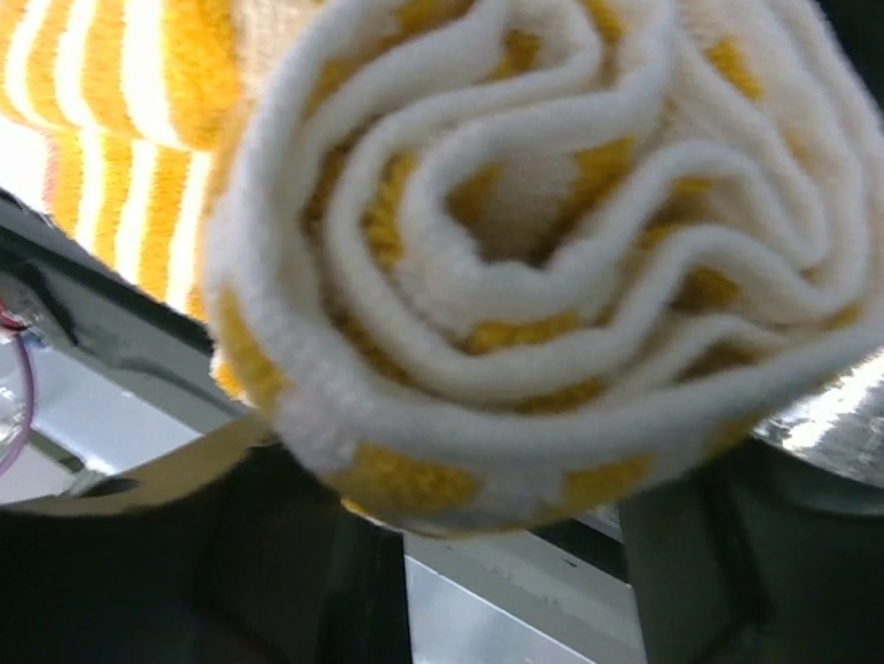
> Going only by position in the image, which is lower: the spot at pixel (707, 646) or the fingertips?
the spot at pixel (707, 646)
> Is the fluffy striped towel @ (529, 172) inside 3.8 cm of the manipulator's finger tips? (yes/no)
no
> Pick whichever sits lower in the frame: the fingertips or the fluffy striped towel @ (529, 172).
the fingertips
